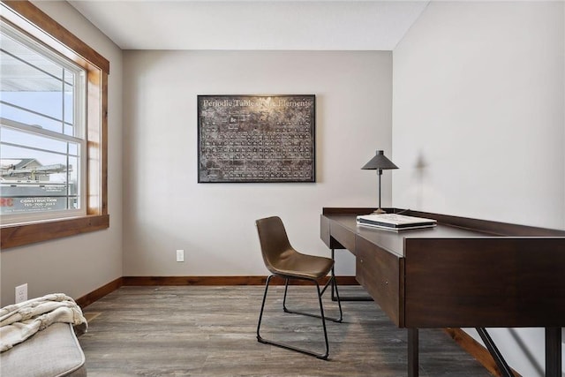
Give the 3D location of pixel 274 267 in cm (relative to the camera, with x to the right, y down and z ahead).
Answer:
(-5, 50, 180)

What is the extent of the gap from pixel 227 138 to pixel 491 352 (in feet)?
7.93

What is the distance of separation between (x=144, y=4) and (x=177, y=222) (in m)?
1.81

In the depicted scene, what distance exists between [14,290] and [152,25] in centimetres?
211

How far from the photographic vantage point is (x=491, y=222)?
1442 millimetres

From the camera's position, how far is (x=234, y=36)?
8.24 ft

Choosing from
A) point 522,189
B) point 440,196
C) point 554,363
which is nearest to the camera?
point 554,363

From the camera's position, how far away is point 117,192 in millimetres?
2723

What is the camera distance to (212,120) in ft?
9.07

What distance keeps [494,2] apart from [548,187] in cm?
100

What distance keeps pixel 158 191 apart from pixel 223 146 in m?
0.78

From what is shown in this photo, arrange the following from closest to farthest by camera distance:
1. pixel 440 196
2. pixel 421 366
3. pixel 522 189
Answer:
pixel 522 189 → pixel 421 366 → pixel 440 196

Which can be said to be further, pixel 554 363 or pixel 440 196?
pixel 440 196

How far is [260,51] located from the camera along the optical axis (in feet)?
9.09

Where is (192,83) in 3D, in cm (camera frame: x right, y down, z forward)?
(-87, -102, 278)

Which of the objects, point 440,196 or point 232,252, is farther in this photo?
point 232,252

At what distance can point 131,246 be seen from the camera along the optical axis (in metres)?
2.79

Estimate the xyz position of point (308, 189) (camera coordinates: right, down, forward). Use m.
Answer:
(0.25, 0.01, 2.79)

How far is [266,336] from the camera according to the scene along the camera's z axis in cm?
183

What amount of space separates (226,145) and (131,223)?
121 centimetres

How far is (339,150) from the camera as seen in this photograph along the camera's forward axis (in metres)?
2.80

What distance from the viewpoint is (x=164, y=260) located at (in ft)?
9.15

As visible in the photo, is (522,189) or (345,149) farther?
(345,149)
